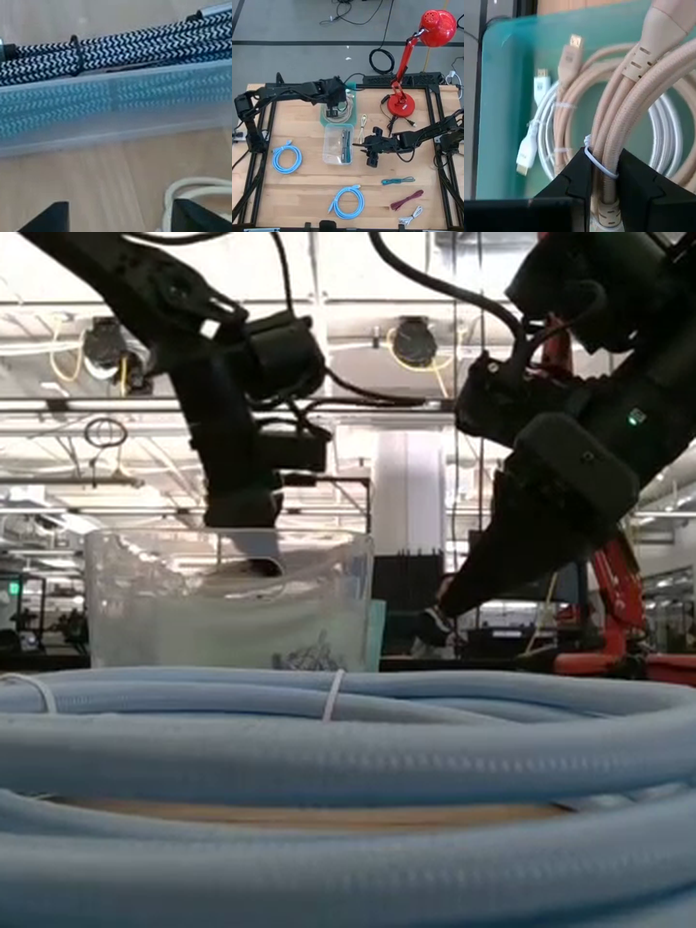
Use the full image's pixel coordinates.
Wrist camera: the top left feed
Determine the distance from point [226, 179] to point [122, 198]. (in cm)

4.7 cm.

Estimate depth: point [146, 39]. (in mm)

173 mm.

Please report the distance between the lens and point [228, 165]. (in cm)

17.9 cm.

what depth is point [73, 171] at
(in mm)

169 mm.

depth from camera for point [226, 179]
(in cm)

17.6 cm.

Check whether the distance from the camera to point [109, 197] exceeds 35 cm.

No.

